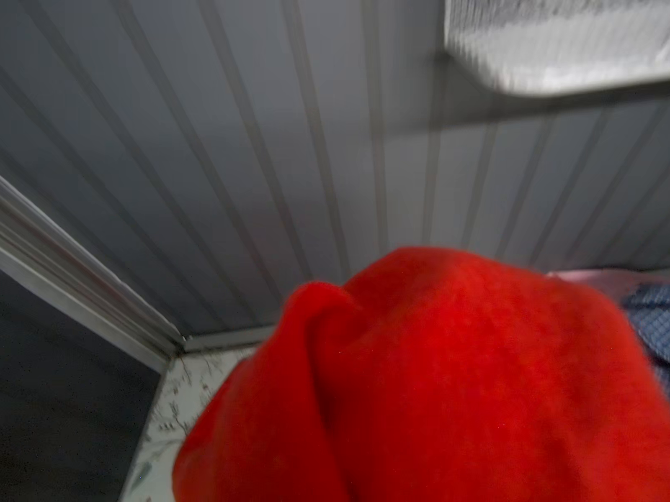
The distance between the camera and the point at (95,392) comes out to 40.0 cm.
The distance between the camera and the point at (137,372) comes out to 46.9 cm.
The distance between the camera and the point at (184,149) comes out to 29.5 cm.
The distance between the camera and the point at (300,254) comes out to 40.6 cm.
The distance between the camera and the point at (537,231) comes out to 38.2 cm.
